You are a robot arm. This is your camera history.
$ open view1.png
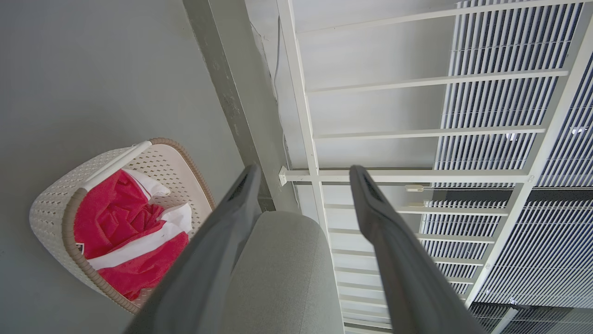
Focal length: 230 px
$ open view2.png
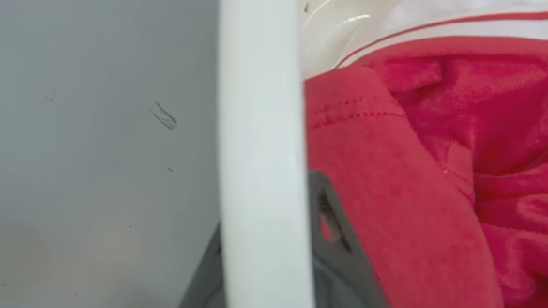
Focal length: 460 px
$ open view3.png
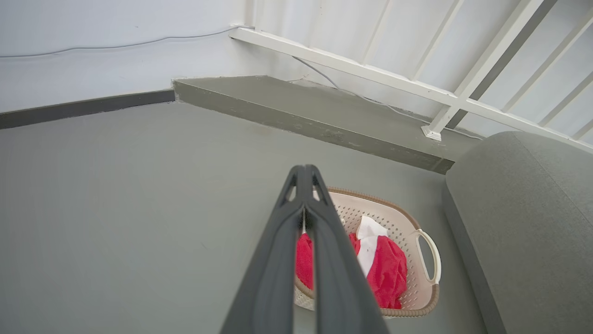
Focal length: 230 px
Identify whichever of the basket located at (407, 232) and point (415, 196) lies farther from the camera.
Point (415, 196) is the farther one.
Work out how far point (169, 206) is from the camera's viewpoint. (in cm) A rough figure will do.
I'd estimate 52 cm.
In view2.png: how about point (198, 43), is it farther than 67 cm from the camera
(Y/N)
N
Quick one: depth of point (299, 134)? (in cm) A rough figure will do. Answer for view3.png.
83 cm, roughly.
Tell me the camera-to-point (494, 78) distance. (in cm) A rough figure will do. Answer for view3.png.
Depth: 91 cm.
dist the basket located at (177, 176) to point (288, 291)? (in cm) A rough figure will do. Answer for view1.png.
The distance is about 38 cm.
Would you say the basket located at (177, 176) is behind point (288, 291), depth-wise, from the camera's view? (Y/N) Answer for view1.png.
N
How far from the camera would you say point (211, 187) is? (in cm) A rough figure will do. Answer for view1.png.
70 cm or so.
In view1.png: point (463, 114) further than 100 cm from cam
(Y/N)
N
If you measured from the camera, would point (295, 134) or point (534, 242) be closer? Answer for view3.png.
Closer: point (534, 242)
